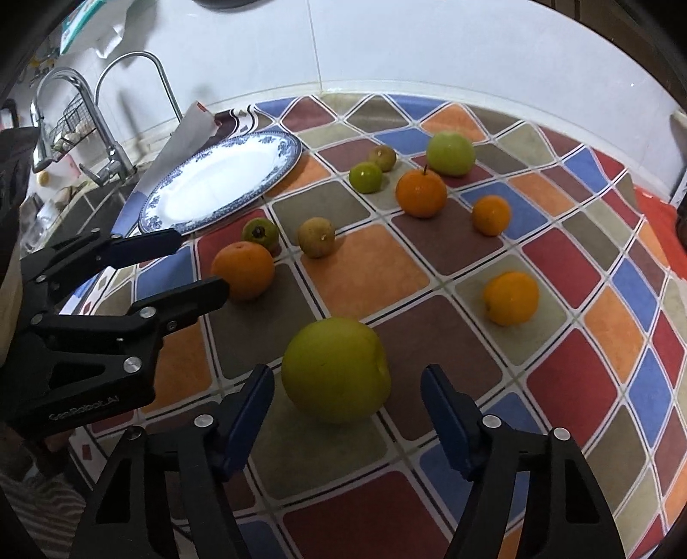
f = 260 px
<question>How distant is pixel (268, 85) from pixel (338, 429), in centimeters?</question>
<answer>About 48.6 cm.</answer>
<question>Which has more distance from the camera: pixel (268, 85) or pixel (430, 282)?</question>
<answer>Pixel (268, 85).</answer>
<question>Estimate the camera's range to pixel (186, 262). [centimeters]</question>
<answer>About 20.4 cm.</answer>
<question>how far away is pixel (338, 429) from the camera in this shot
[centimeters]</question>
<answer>About 12.5 cm.</answer>
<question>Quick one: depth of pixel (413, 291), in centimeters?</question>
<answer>About 16.7 cm.</answer>
